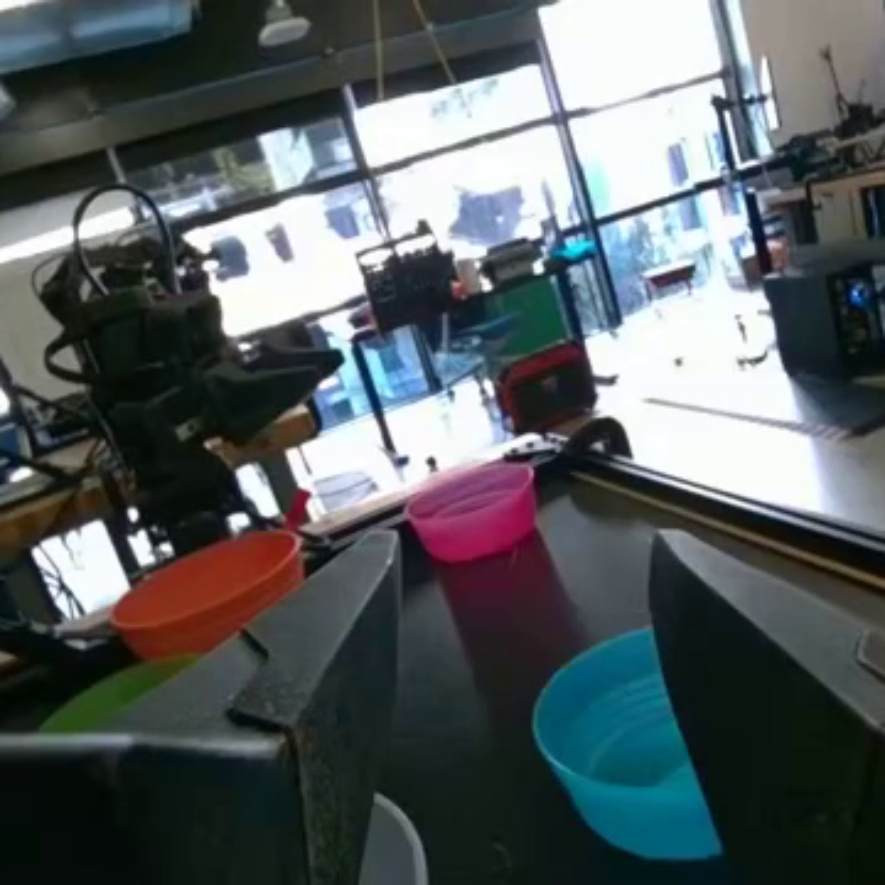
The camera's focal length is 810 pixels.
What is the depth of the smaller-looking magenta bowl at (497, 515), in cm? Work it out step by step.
Actual size ~ 10.3 cm
Edges: (416, 531), (534, 497)
Apparent size = sqrt((534 - 416)**2 + (531 - 497)**2) = 123 px
Distance = focal length * actual size / apparent size = 810 * 10.3 / 123 = 67.8 cm
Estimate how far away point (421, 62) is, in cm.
417.6
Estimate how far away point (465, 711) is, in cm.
43.4
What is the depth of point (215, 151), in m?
3.945
